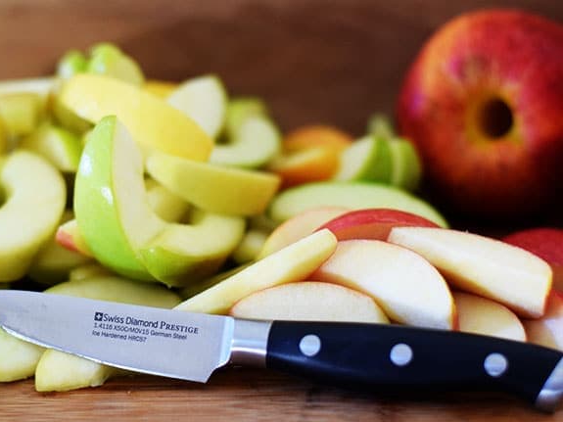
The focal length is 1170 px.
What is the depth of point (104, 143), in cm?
41.6
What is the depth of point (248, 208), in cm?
47.5
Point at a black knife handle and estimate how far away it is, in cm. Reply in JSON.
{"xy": [415, 359], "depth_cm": 36.8}
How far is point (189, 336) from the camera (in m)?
0.389
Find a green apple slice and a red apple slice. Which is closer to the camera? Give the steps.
Green apple slice: at (349, 199), depth: about 48.6 cm
Red apple slice: at (308, 304), depth: about 39.5 cm
Comparison: 39.5 < 48.6
Answer: red apple slice
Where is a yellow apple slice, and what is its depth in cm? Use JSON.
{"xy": [482, 266], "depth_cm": 39.2}
